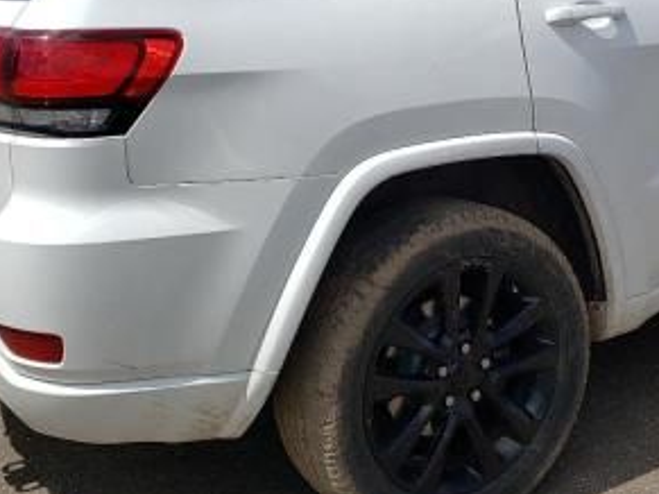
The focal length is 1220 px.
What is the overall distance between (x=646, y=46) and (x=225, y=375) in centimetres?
139

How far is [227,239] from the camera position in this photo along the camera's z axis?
104 inches

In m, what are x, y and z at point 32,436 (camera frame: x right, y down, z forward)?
(-0.87, 0.55, 3.81)

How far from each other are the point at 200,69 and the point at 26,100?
1.17 ft

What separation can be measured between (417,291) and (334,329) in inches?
9.0

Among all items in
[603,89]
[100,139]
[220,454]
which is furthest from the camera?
[220,454]

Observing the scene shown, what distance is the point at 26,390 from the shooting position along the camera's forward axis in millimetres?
2716

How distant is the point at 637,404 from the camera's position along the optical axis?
3810 mm

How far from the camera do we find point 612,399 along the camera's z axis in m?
3.85

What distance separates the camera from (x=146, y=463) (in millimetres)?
3629

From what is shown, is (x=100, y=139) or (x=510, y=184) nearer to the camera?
(x=100, y=139)

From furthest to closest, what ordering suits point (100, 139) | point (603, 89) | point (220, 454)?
point (220, 454)
point (603, 89)
point (100, 139)

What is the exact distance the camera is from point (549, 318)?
3141mm

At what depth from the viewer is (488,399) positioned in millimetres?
3128

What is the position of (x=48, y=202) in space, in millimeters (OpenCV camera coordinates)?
(-571, -94, 2580)

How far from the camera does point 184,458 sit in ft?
11.9

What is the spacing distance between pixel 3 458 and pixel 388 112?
168 cm

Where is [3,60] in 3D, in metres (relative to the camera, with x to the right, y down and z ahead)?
(-0.67, -0.39, 2.58)

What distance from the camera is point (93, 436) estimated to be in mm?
2781

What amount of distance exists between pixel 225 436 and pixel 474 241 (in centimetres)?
73

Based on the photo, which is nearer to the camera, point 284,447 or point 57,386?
point 57,386

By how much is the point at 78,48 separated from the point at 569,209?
56.3 inches

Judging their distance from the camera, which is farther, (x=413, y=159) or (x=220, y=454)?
(x=220, y=454)
